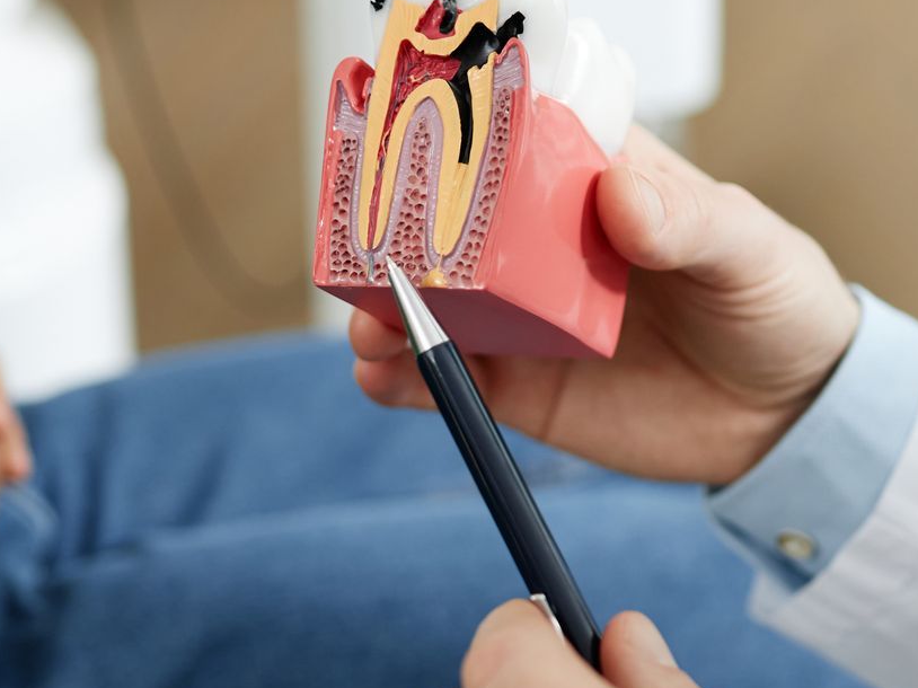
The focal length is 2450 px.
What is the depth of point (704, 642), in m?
0.94
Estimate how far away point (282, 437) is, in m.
1.09
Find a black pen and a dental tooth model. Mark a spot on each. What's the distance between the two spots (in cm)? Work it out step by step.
Black pen: at (496, 470), depth ≈ 64.5 cm
Dental tooth model: at (476, 161), depth ≈ 68.5 cm
Difference in the image plane ≈ 8.7 cm
Depth difference = 68.5 − 64.5 = 4.0 cm
Total distance = √(difference in the image plane² + depth difference²) = √(8.7² + 4.0²) = 9.6 cm
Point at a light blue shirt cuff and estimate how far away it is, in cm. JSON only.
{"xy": [833, 451], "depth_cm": 78.8}
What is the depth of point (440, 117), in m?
0.69
